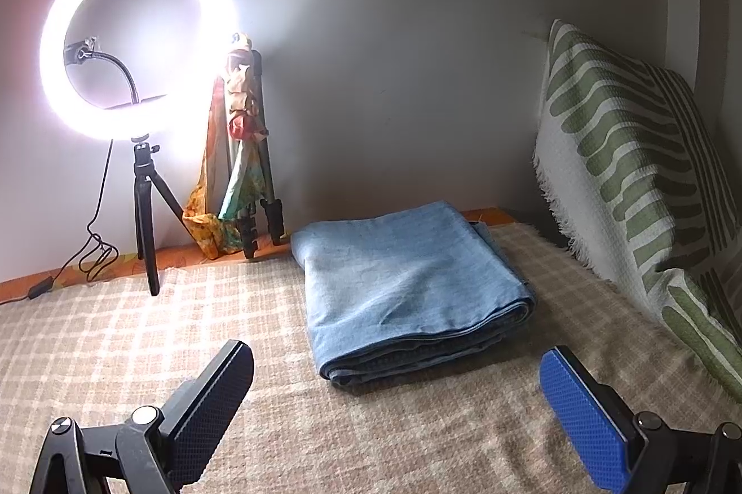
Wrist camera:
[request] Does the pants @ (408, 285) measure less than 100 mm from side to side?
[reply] nope
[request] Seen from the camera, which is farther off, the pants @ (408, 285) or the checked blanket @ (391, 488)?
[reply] the pants
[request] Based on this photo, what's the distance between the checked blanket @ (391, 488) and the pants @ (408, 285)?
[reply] 21.4 cm
